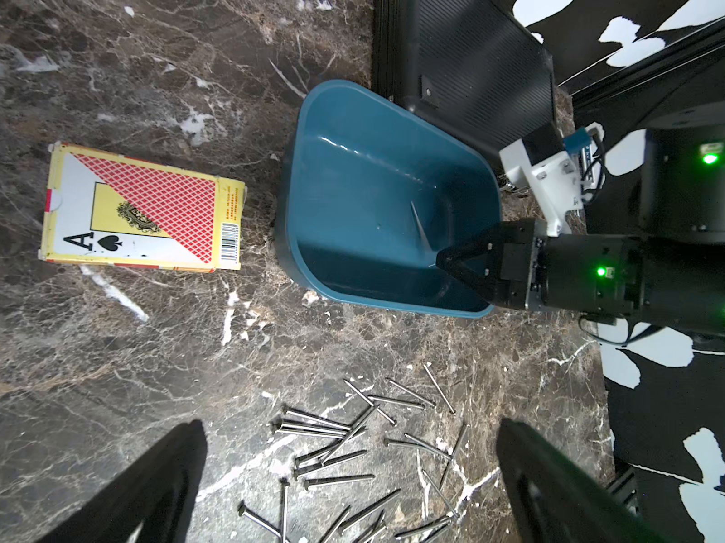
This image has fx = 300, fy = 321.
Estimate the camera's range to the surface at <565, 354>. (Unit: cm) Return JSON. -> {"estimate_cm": 53.1}
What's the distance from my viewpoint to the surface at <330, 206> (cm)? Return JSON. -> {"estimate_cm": 29.1}
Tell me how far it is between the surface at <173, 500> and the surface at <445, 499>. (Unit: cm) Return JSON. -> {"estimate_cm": 34.6}
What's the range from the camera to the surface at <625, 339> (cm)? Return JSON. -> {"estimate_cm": 64.1}
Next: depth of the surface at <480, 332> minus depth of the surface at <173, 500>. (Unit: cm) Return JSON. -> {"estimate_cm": 32.6}
